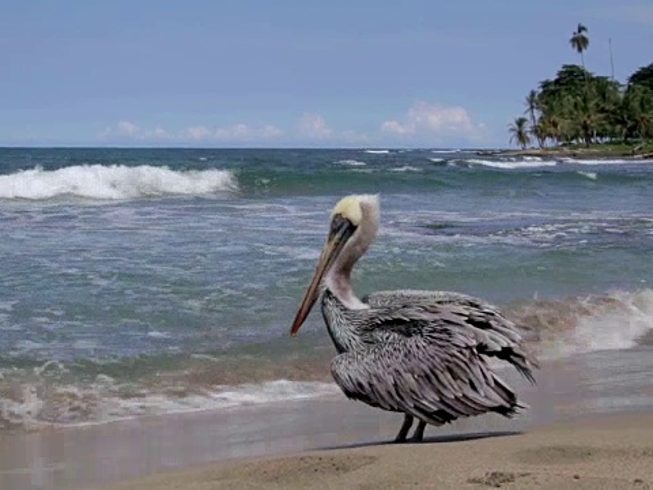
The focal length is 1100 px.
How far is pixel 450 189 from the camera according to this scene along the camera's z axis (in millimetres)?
38903

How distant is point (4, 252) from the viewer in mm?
14245

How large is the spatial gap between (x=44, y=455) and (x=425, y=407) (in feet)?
7.03

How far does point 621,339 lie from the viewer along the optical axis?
9.65 m

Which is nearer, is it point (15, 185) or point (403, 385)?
point (403, 385)

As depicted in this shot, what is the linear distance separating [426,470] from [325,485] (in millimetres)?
408

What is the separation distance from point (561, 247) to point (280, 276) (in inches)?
230

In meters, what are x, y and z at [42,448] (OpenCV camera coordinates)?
(-1.56, 1.12, 6.02)

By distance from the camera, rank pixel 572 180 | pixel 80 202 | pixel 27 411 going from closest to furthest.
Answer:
pixel 27 411 < pixel 80 202 < pixel 572 180

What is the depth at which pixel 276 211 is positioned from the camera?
24.6 meters

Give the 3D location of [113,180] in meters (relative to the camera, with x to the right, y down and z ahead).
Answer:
(-6.87, -2.09, 35.43)

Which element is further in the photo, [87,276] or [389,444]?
[87,276]

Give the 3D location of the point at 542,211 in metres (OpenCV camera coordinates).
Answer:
(5.11, -0.79, 26.36)

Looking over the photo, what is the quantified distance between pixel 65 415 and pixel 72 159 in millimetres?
66274

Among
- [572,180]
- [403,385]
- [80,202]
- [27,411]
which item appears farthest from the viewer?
[572,180]

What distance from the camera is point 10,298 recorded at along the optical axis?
33.8ft

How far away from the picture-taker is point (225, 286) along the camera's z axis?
1126 cm

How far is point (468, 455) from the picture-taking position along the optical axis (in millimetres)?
4732

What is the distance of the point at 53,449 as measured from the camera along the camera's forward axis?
19.6 ft

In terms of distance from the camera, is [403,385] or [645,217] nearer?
[403,385]

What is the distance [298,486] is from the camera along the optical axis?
14.5 feet

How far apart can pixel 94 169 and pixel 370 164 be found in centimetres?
3792

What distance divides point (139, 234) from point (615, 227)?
878 centimetres
